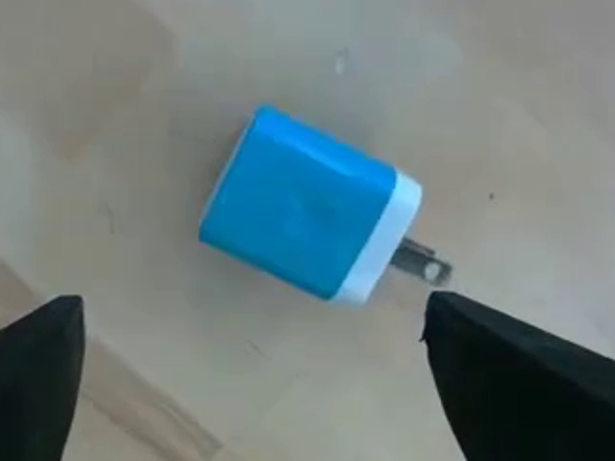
distance from the surface at (x=80, y=263) to the surface at (x=21, y=19): 2.6 inches
farther one between the surface at (x=598, y=399) and the surface at (x=21, y=19): The surface at (x=21, y=19)
distance from the surface at (x=390, y=59) to the surface at (x=598, y=399): 4.2 inches
3D distance between the surface at (x=404, y=153) and the surface at (x=275, y=350): 2.5 inches
the surface at (x=390, y=59) z distance from camera: 6.2 inches
the surface at (x=404, y=153) camera distance: 6.5 inches
the surface at (x=80, y=263) depth (from camera): 6.3 inches
